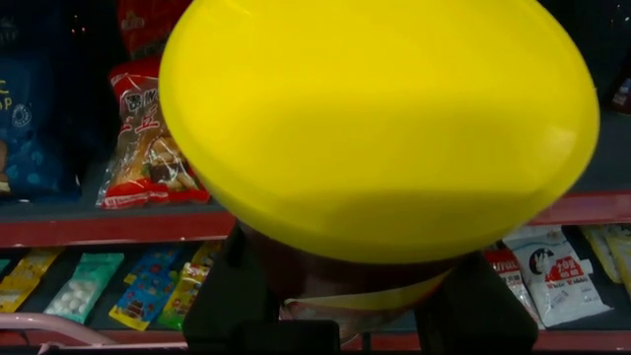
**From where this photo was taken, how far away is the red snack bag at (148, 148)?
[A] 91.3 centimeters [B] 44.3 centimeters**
[B] 44.3 centimeters

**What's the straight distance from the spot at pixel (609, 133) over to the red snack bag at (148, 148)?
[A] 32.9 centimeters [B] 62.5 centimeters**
[B] 62.5 centimeters

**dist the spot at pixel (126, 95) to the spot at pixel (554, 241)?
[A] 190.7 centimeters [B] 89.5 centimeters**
[B] 89.5 centimeters

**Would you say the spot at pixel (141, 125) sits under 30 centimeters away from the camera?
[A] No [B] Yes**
[A] No

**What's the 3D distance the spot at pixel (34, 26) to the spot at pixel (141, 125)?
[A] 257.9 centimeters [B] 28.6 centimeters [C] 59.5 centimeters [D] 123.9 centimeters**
[B] 28.6 centimeters

